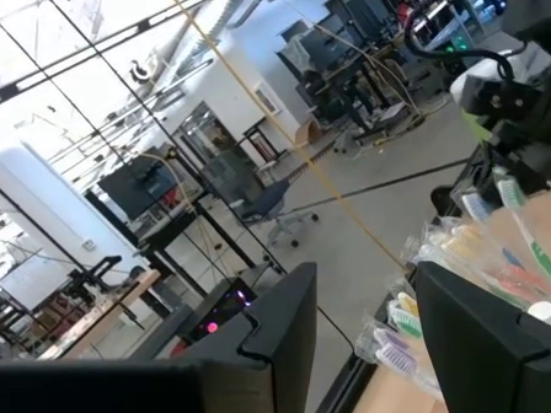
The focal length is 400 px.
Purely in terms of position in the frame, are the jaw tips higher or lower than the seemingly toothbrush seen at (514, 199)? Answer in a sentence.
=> In the frame, the jaw tips appear lower than the seemingly toothbrush seen at (514, 199).
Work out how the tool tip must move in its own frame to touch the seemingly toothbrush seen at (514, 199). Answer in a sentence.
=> The fingertips will meet the seemingly toothbrush seen at (514, 199) after a gripper-frame move of 16.3 cm right, 6.6 cm down and 25.4 cm forward.
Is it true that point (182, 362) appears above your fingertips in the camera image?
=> No.
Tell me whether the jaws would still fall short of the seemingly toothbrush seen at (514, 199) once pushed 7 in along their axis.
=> yes
